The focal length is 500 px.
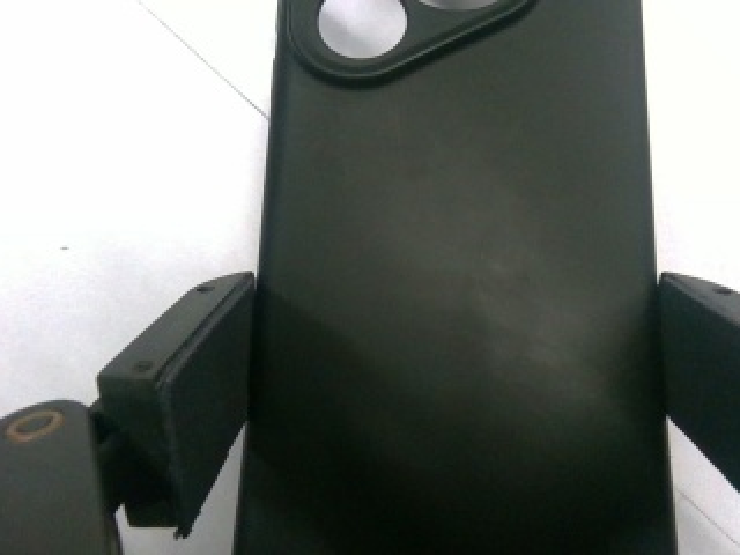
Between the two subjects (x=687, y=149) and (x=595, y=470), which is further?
(x=687, y=149)

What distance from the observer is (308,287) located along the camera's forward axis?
0.088 m

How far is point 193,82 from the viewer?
13.5 centimetres

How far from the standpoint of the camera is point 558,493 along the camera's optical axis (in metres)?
0.078

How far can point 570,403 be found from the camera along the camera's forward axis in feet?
0.259

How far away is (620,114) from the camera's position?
0.285ft

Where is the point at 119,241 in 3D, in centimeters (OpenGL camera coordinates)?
(-6.2, 0.9, -12.8)

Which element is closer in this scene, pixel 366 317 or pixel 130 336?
pixel 366 317

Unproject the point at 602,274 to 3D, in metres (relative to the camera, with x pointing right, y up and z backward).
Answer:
(0.039, 0.001, -0.082)

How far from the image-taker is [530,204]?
0.278ft

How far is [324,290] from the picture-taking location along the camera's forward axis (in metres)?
0.087

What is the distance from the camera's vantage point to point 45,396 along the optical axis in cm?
12.3

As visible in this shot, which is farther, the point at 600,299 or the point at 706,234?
the point at 706,234

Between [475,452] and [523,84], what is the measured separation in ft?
0.213

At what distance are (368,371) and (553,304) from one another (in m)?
0.033

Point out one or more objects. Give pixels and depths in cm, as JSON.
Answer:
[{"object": "phone", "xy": [461, 301], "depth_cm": 8.3}]

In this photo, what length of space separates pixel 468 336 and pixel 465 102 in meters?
0.042

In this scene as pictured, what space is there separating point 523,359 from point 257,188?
0.261ft
